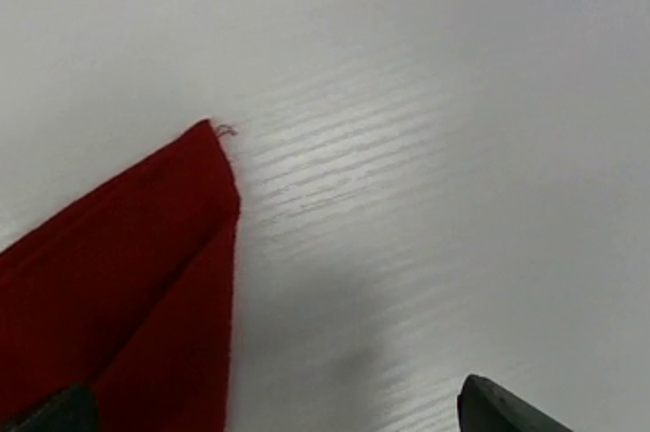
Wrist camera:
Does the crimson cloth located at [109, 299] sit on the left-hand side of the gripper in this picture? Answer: yes
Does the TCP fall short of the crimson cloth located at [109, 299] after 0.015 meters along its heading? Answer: yes
